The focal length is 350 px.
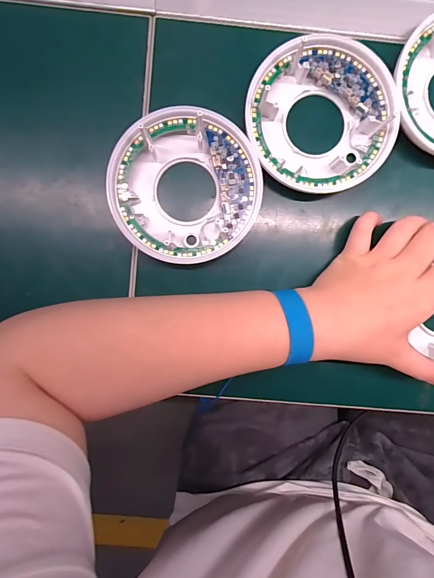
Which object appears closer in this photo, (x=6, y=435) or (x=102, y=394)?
(x=6, y=435)

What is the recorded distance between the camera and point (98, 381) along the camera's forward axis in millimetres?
264

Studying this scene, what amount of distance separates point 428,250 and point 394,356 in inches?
3.56

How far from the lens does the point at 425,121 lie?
31.8 cm

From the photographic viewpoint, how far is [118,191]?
0.991 ft

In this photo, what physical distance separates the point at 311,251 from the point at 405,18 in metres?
0.23

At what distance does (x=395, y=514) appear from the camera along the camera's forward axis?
1.309 feet

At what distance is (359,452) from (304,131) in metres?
0.39

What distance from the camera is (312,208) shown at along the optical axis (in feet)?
1.07

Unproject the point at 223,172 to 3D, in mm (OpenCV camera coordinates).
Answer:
(6, -103, 306)

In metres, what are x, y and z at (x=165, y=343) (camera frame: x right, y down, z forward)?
(-0.040, 0.043, 0.269)

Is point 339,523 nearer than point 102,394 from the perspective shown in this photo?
No

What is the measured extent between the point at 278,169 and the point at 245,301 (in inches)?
4.89

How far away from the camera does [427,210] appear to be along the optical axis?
33.7cm

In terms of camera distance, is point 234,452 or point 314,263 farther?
point 234,452

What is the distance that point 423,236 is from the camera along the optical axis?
28.5 cm

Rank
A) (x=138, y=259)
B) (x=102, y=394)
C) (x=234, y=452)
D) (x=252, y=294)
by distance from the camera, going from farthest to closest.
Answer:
(x=234, y=452)
(x=138, y=259)
(x=252, y=294)
(x=102, y=394)

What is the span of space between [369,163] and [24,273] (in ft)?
1.17

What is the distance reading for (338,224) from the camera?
0.33 meters

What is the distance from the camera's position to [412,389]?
334 mm

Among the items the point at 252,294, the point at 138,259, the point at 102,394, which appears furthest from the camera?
the point at 138,259

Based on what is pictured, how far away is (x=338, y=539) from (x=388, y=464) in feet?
0.54

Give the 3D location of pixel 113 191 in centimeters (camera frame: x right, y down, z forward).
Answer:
(-9.0, -8.5, 29.9)
